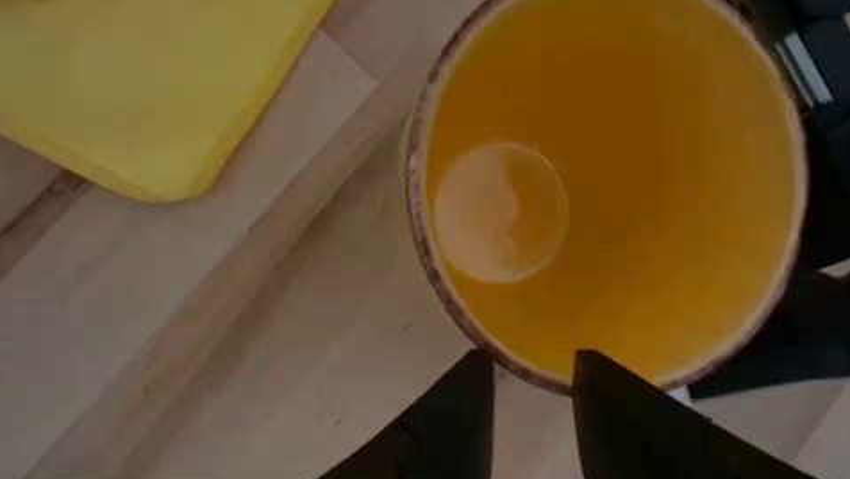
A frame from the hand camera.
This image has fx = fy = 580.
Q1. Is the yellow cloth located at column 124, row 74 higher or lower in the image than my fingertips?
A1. Higher.

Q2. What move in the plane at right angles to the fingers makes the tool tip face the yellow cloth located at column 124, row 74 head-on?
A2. 0.12 m to the left, then 0.06 m up.

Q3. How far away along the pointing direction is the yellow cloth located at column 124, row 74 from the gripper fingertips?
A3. 0.08 m.

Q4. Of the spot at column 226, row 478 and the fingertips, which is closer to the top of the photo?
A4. The fingertips.

